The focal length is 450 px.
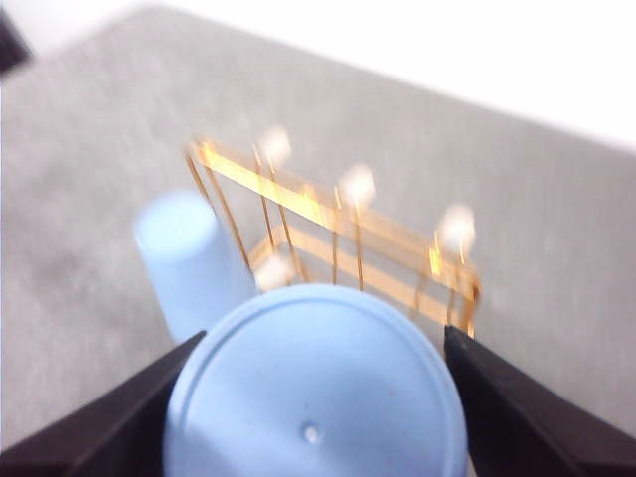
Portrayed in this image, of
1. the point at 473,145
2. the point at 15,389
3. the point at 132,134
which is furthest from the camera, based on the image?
the point at 132,134

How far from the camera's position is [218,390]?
8.9cm

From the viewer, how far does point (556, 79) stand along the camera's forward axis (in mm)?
534

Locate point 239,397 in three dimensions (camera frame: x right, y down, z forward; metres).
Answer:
(-0.017, 0.031, 0.088)

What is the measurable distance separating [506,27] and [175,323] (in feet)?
1.601

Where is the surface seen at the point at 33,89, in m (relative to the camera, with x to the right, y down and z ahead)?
(-0.475, -0.239, 0.730)

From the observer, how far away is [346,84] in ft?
2.200

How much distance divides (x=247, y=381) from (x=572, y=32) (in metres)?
0.548

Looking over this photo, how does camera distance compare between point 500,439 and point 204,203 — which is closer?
point 500,439

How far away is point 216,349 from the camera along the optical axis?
0.092 metres

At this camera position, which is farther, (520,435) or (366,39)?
(366,39)

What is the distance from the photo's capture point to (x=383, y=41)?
25.66 inches

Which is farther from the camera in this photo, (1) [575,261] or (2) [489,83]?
(2) [489,83]

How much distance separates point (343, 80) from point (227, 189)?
26.1 cm

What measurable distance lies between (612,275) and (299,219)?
321 mm

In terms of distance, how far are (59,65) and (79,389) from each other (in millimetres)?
613

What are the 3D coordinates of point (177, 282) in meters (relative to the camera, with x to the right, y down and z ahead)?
(-0.106, 0.032, 0.319)

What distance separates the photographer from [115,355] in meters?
0.425

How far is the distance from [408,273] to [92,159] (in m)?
0.449

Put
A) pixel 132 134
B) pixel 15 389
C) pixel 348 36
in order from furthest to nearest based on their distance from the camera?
pixel 348 36 > pixel 132 134 > pixel 15 389

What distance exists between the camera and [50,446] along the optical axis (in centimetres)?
7.0

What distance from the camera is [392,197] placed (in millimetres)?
523

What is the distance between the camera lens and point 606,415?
0.357 metres
